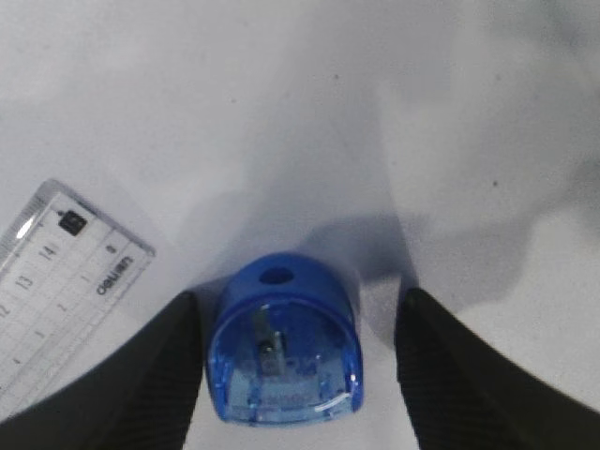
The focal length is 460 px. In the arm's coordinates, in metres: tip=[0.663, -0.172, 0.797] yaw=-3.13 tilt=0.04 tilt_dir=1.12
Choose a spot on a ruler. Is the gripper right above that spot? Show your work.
Ruler: at (69, 262)
Going straight down, the gripper lands at: (297, 303)
Error right in the picture: about -0.056 m
Error up in the picture: about 0.013 m
Picture right, in the arm's axes = (cos(yaw), sin(yaw)) = (cos(-3.13), sin(-3.13)) = (-1.000, -0.012)
Picture up, in the arm's axes = (-sin(yaw), cos(yaw)) = (0.012, -1.000)
Move = error right * picture right + error up * picture up = -0.056 * (-1.000, -0.012) + 0.013 * (0.012, -1.000) = (0.056, -0.012) m
New position = tip + move = (0.663, -0.172) + (0.056, -0.012) = (0.719, -0.184) m
Distance to move = sqrt(0.056^2 + (-0.012)^2) = 0.057 m
Lined up (within 0.02 m)? 0.057 >= 0.02, so no
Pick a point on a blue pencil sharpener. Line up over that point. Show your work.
Blue pencil sharpener: at (284, 363)
Going straight down, the gripper lands at: (297, 303)
Error right in the picture: about -0.003 m
Error up in the picture: about -0.003 m
Picture right, in the arm's axes = (cos(yaw), sin(yaw)) = (cos(-3.13), sin(-3.13)) = (-1.000, -0.012)
Picture up, in the arm's axes = (-sin(yaw), cos(yaw)) = (0.012, -1.000)
Move = error right * picture right + error up * picture up = -0.003 * (-1.000, -0.012) + (-0.003) * (0.012, -1.000) = (0.003, 0.003) m
New position = tip + move = (0.663, -0.172) + (0.003, 0.003) = (0.666, -0.169) m
Distance to move = sqrt(0.003^2 + 0.003^2) = 0.004 m
Lined up to begin with (within 0.02 m)? 0.004 < 0.02, so yes
